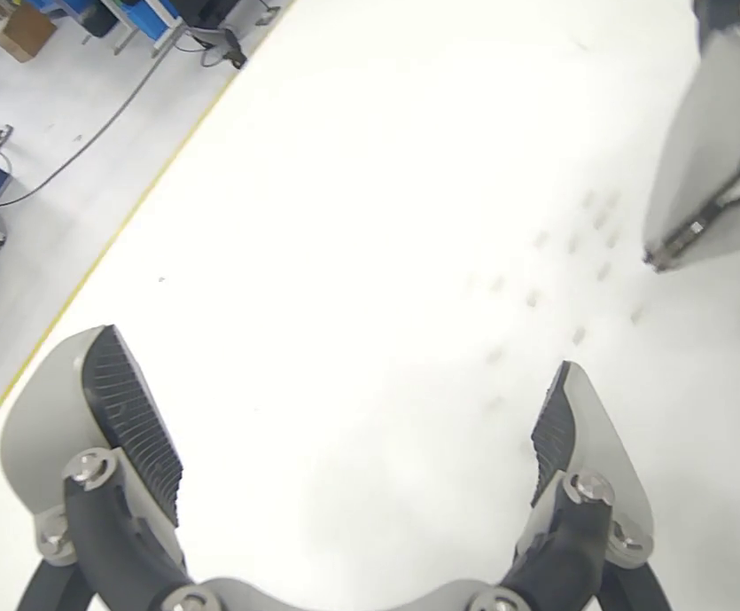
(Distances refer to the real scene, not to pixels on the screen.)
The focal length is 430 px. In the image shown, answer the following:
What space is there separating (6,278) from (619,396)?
9.748 feet

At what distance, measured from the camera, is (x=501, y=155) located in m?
0.230

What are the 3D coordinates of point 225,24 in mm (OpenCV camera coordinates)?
(-764, -1484, 2270)

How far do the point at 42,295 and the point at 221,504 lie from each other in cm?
232.2

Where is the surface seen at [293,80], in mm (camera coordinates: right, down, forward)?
(-62, -181, 350)

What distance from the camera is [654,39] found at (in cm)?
22.5

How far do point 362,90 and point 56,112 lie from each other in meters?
3.941

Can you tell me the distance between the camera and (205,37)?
2046 mm

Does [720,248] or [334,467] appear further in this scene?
[334,467]

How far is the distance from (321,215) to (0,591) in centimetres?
32.3

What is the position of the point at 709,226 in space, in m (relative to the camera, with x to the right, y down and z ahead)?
(0.087, -0.020, 0.110)

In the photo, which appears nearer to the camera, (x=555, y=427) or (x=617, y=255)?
(x=555, y=427)

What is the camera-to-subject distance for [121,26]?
3.372m

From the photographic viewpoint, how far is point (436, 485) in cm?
17.0

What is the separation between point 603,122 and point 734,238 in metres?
0.130

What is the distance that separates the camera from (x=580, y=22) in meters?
0.251

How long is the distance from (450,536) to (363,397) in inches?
2.80

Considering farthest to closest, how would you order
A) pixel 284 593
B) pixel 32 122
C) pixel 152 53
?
pixel 32 122 → pixel 152 53 → pixel 284 593

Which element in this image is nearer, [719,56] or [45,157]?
[719,56]

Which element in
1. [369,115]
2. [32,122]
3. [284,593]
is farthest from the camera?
[32,122]

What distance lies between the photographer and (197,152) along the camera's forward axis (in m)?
0.363

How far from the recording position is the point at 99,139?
8.021ft

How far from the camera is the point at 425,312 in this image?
0.207m
